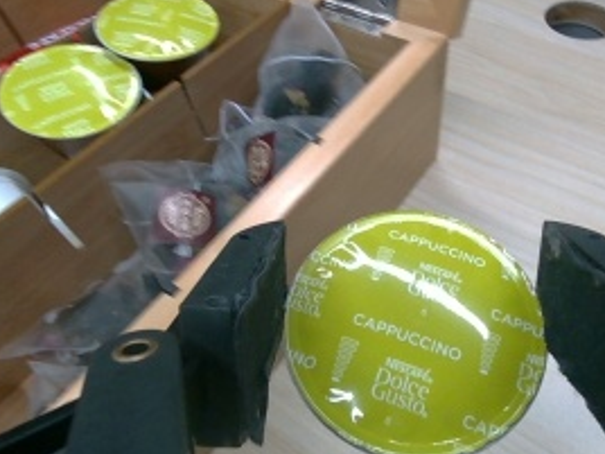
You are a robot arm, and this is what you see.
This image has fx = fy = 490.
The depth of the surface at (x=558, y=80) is 284 mm.
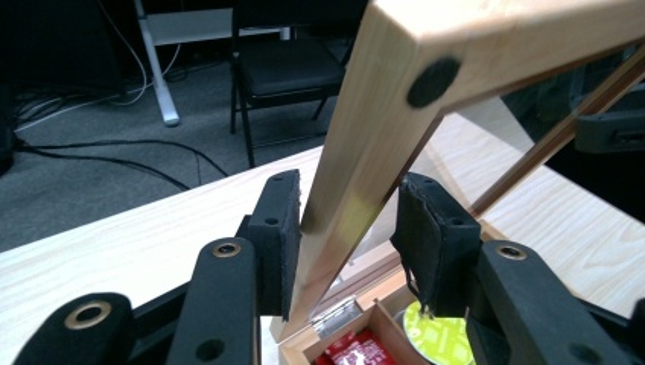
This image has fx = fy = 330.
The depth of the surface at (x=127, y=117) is 1612 mm.
